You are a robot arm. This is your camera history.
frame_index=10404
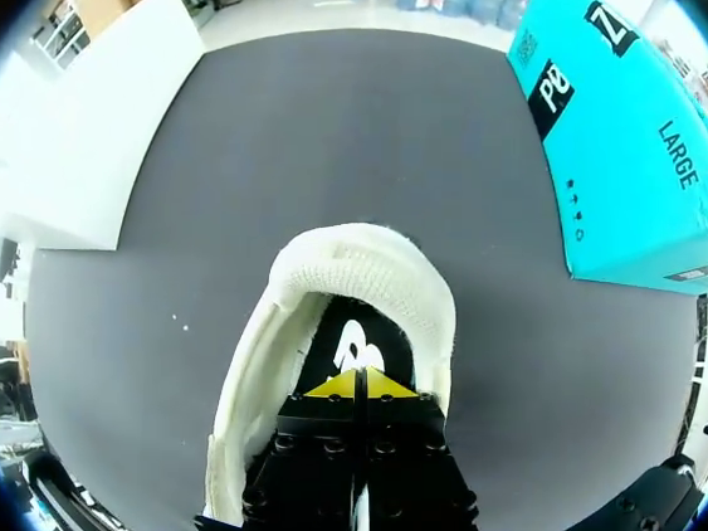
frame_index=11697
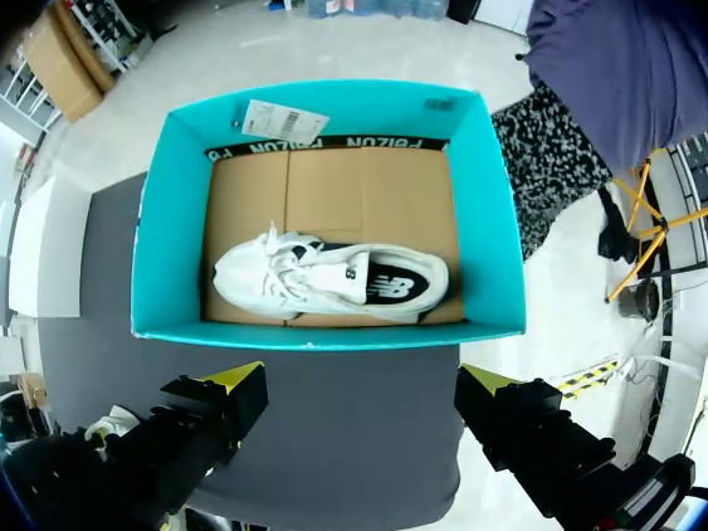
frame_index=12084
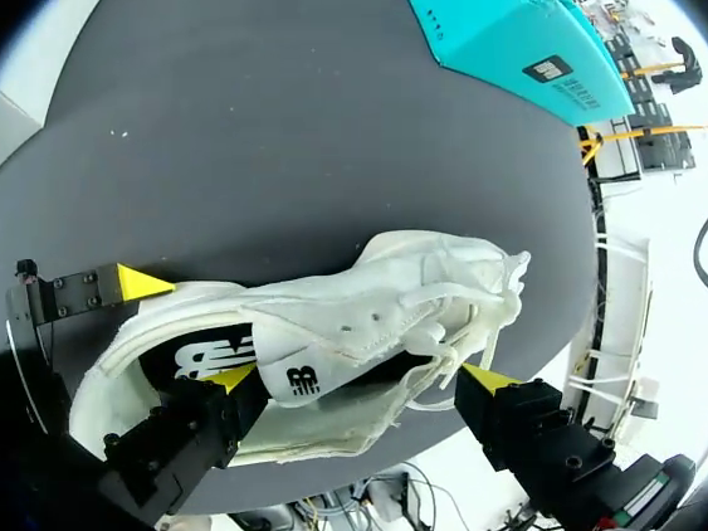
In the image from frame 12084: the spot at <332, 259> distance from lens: 18.6cm
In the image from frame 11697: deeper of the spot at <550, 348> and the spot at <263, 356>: The spot at <550, 348>
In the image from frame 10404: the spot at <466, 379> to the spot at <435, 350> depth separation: 5.0cm
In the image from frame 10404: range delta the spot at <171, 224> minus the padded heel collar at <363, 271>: 9.1cm
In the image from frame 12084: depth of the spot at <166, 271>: 14.6cm
